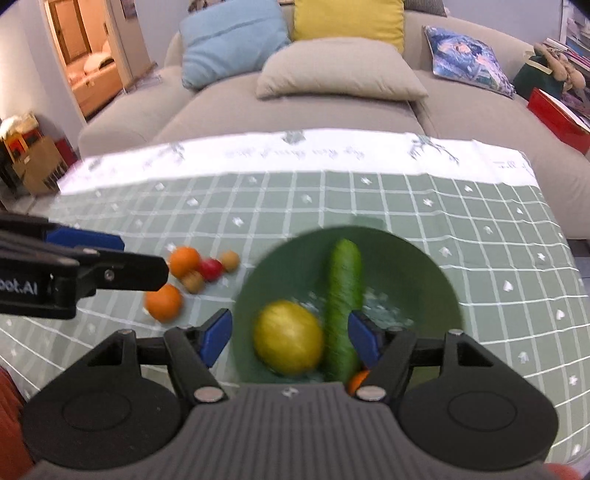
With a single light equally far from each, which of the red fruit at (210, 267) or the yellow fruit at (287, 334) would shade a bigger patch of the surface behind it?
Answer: the yellow fruit
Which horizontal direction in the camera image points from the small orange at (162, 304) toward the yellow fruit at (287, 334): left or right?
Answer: right
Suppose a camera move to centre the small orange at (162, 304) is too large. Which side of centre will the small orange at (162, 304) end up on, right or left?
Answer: right
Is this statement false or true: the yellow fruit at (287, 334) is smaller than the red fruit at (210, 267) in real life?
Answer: false
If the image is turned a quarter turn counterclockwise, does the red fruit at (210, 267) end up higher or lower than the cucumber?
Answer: lower
